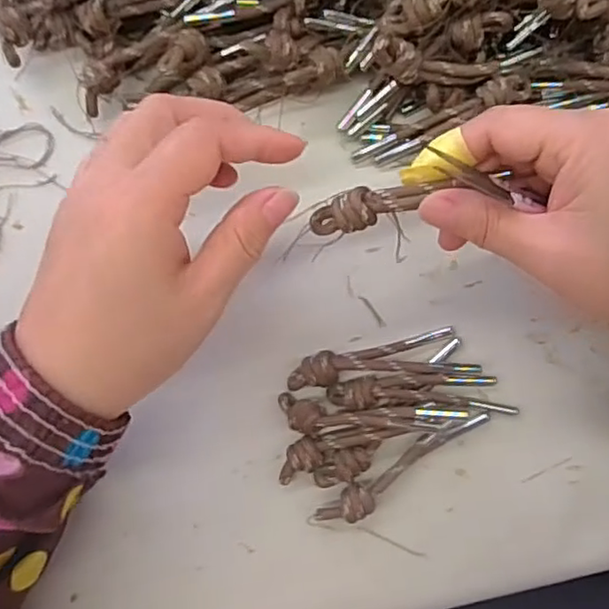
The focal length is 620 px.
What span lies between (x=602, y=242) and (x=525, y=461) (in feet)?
0.392

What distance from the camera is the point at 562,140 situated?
214 millimetres

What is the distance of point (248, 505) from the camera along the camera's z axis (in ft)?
0.985

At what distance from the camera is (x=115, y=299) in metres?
0.217

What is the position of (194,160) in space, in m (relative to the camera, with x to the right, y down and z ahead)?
(-0.036, -0.048, 0.229)

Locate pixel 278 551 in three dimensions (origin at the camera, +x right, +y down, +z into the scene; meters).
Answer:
(-0.010, 0.120, 0.290)

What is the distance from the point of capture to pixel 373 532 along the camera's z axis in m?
0.284

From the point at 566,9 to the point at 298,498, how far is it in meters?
0.253

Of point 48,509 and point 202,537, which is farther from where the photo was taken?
point 202,537

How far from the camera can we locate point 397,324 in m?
0.304

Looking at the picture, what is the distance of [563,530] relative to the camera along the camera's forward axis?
27.0 cm

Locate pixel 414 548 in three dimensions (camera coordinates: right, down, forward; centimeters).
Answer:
(5.4, 11.7, 28.0)

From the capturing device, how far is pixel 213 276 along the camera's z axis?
0.234 metres

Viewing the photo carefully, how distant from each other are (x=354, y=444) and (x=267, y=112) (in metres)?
0.172

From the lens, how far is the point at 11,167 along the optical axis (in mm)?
349

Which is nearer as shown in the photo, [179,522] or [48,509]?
[48,509]

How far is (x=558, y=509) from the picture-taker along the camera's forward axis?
0.893 feet

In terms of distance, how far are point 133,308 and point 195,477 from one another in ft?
0.406

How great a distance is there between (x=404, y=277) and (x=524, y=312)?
6.1 centimetres

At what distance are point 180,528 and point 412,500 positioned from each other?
11.4 cm
